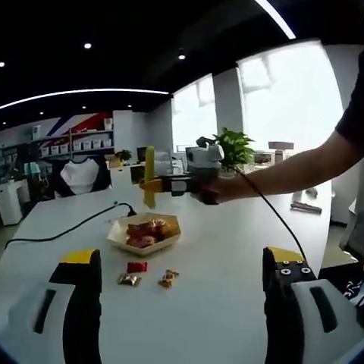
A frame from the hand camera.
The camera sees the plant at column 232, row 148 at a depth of 0.88m.
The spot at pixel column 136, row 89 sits 3.23m from the camera.
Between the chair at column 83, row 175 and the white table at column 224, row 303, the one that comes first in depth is the white table.
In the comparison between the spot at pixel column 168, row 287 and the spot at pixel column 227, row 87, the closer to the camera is the spot at pixel column 168, row 287.
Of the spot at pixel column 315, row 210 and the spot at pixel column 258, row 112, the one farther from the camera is the spot at pixel column 258, row 112.
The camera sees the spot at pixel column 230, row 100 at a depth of 2.54m.
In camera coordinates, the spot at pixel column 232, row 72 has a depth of 2.32m.
